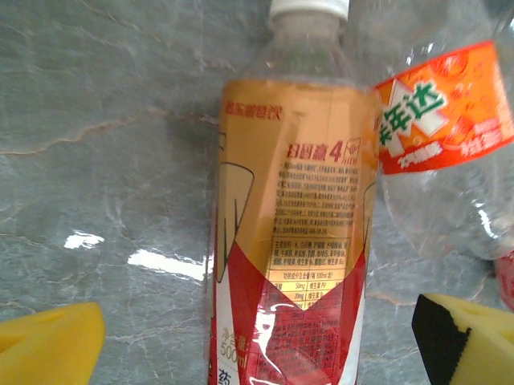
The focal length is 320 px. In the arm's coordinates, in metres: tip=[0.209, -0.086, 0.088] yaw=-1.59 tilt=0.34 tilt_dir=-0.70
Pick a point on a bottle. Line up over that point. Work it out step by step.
Bottle: pixel (446, 128)
Going straight down, the gripper lands at: (247, 285)
Error right in the image ≈ 0.079 m
Error up in the image ≈ 0.053 m
Image right, in the arm's axes = (cos(yaw), sin(yaw)) = (cos(-1.59), sin(-1.59)) = (-0.019, -1.000)
Image up, in the arm's axes = (-sin(yaw), cos(yaw)) = (1.000, -0.019)
Move = error right × image right + error up × image up = 0.079 × (-0.019, -1.000) + 0.053 × (1.000, -0.019) = (0.051, -0.080) m
Goal = tip + move = (0.209, -0.086) + (0.051, -0.080) = (0.260, -0.166) m
Length of the move = √(0.051² + (-0.080)²) = 0.095 m
Lined up before moving (within 0.02 m)? 0.095 ≥ 0.02, so no
